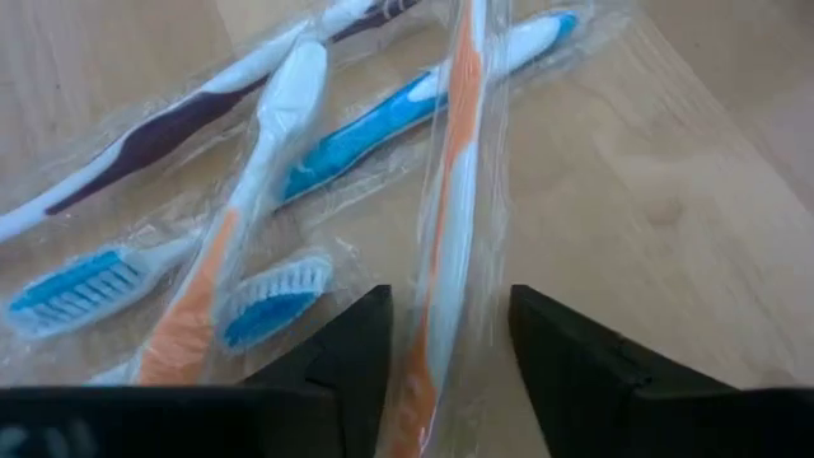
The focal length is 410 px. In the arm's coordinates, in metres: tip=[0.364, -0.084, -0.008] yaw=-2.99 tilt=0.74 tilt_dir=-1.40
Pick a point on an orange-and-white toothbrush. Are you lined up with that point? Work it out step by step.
Orange-and-white toothbrush: at (454, 191)
Spot straight below the gripper: (448, 300)
Offset right in the image ≈ 0.002 m
Offset up in the image ≈ 0.025 m
Image right, in the arm's axes = (cos(yaw), sin(yaw)) = (cos(-2.99), sin(-2.99)) = (-0.989, -0.151)
Image up, in the arm's axes = (-sin(yaw), cos(yaw)) = (0.151, -0.989)
Move = offset right × image right + offset up × image up = 0.002 × (-0.989, -0.151) + 0.025 × (0.151, -0.989) = (0.002, -0.025) m
Target = tip + move = (0.364, -0.084) + (0.002, -0.025) = (0.366, -0.109) m
Length of the move = √(0.002² + (-0.025)²) = 0.025 m
Lined up (within 0.02 m)? 0.025 ≥ 0.02, so no
